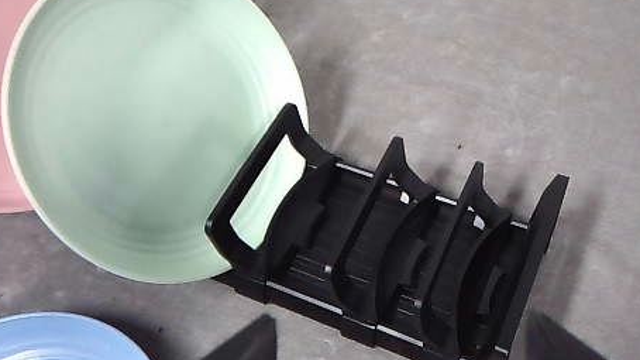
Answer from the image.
State whether the rack at (384, 274) lies to the right or left of the green plate at (150, 76) as seen in the image. -> Right.
Quick check: if the gripper pushes 60 cm straight ahead, do the fingertips stop short of the green plate at (150, 76)? -> No.
